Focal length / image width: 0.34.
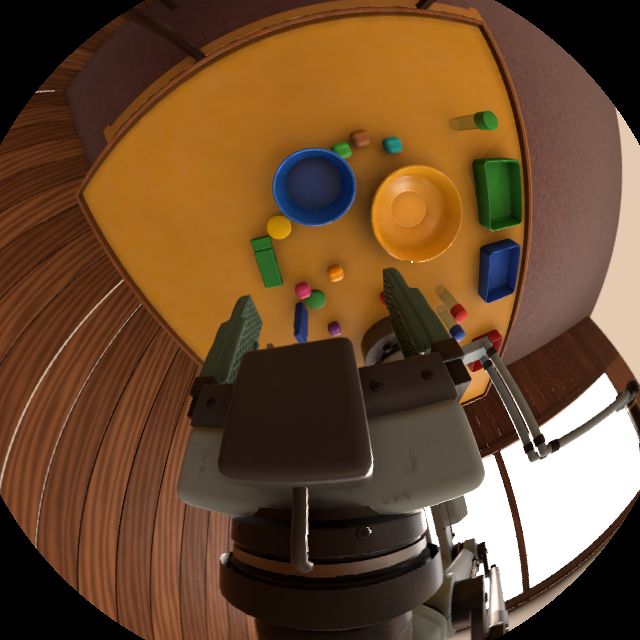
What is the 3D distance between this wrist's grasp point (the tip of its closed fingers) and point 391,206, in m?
0.217

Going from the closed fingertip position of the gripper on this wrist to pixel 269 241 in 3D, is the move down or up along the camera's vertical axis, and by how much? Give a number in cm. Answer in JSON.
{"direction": "up", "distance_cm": 9.9}

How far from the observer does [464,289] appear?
1.243ft

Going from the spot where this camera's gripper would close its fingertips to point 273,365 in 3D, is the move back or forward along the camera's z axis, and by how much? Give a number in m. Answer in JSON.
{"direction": "back", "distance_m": 0.104}

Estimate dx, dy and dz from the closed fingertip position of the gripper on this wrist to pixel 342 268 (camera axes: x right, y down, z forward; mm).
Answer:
(38, -67, 191)

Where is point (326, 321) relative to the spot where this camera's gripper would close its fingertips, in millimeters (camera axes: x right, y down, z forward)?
(14, 19, 260)

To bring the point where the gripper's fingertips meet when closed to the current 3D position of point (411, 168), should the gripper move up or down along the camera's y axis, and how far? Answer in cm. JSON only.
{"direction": "up", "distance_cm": 17.0}

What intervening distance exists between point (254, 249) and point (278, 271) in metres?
0.052

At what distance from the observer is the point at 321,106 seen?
19.0cm

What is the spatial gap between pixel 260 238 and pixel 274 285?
0.266 ft

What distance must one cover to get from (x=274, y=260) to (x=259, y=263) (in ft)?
0.079

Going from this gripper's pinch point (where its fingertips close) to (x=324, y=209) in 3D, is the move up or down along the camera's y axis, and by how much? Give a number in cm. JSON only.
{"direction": "up", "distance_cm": 13.1}

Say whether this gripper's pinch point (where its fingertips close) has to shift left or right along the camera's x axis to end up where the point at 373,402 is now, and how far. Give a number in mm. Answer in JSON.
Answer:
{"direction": "right", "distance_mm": 18}

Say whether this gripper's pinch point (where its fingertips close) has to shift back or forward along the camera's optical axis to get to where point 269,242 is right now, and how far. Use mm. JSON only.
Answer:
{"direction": "forward", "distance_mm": 146}

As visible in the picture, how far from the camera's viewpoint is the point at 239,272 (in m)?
0.344

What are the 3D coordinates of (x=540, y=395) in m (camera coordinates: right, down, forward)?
(2.406, 0.824, 1.423)

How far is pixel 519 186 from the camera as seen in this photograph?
8.24 inches

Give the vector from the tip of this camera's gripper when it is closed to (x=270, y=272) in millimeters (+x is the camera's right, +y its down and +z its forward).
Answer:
(-76, -58, 175)

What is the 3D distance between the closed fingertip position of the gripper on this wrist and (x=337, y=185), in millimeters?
197

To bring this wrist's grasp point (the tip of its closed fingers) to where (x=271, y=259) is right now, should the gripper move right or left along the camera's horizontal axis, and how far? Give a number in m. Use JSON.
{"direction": "left", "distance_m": 0.072}
